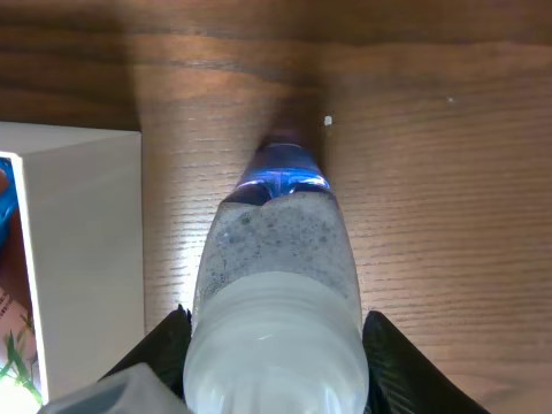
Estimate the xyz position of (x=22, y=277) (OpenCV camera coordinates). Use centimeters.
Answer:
(-14.2, 4.0, 20.8)

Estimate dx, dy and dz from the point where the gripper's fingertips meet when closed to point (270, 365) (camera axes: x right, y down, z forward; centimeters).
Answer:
(-0.1, -0.3, -2.0)

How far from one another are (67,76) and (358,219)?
0.164 m

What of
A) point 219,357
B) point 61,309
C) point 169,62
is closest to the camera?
point 219,357

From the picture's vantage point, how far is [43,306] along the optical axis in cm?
11.6

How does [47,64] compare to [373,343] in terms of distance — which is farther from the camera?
[47,64]

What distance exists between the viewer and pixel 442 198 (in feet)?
0.637

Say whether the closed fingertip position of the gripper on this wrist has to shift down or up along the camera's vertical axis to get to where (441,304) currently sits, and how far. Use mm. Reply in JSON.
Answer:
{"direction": "down", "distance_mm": 20}

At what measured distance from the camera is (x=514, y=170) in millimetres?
189

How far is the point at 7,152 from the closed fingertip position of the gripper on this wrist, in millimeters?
89

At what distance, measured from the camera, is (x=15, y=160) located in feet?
0.332

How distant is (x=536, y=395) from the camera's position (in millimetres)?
223

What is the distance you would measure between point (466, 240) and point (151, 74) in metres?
0.184

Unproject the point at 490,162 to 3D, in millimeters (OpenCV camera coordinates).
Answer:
(109, -23, 189)

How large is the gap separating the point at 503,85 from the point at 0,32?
245 mm

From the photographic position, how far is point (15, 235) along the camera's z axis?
0.202 m

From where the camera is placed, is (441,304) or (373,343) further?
(441,304)

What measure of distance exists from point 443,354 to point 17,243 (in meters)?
0.249

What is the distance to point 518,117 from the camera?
0.599 feet

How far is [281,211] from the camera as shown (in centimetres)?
10.5

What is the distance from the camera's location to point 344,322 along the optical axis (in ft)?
0.283

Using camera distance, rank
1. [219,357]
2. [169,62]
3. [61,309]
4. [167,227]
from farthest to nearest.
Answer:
[167,227] → [169,62] → [61,309] → [219,357]

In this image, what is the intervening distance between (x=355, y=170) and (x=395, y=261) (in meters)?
0.055

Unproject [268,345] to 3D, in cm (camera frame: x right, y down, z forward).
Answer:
(-0.1, 2.8, 7.7)

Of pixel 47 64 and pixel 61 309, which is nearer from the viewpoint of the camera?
pixel 61 309

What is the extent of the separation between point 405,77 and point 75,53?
0.161 meters

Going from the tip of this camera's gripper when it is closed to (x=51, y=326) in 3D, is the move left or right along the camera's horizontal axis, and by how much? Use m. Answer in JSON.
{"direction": "left", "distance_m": 0.073}
